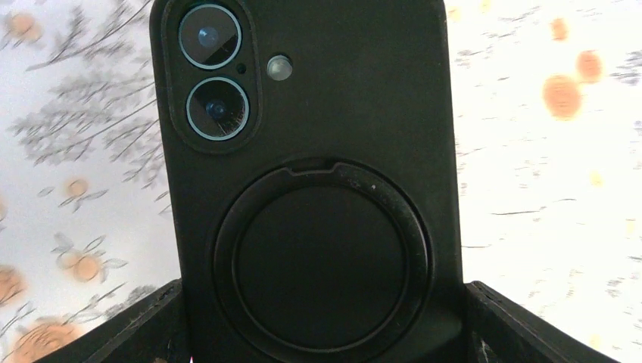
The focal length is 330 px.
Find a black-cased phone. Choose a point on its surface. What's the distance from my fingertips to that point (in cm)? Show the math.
Where the fingertips would meet: pixel (328, 299), depth ≈ 9.5 cm
Black-cased phone: pixel (303, 83), depth ≈ 7.9 cm
Ahead = object depth - fingertip depth = 7.9 - 9.5 = -1.6 cm
Right of the fingertips ≈ -0.6 cm
Down from the fingertips ≈ -5.8 cm
Distance = √(ahead² + right² + down²) = √((-1.6)² + (-0.6)² + (-5.8)²) = 6.0 cm
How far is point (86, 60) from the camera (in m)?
0.180
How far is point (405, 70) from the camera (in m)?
0.080
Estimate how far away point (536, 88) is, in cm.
24.3
